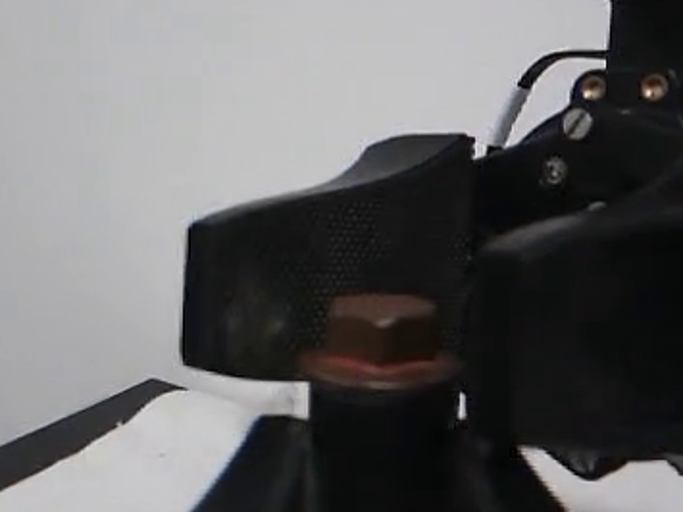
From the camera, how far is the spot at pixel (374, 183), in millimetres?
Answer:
approximately 150 mm
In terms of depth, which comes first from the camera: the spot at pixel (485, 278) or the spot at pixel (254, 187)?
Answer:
the spot at pixel (485, 278)
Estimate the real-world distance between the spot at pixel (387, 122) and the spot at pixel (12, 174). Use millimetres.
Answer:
approximately 399 mm
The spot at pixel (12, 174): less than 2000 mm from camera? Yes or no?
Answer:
yes
